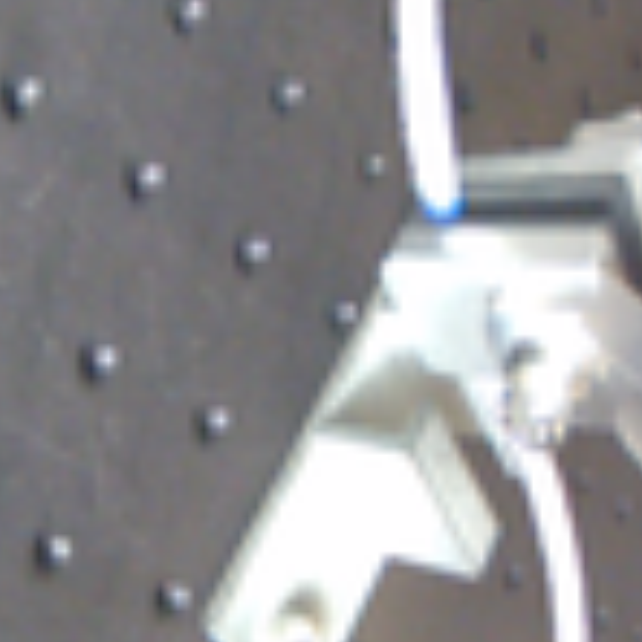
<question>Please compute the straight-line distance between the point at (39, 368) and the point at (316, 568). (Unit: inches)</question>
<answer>around 2.6 in</answer>
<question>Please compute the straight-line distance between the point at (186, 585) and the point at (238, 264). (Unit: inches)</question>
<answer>around 1.8 in</answer>
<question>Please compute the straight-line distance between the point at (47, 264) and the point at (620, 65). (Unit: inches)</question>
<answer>around 7.3 in</answer>
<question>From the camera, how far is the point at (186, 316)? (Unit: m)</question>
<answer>around 0.159 m</answer>
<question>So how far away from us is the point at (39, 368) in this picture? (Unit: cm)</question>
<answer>around 14.0 cm</answer>
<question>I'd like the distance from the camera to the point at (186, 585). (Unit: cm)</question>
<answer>around 15.9 cm</answer>
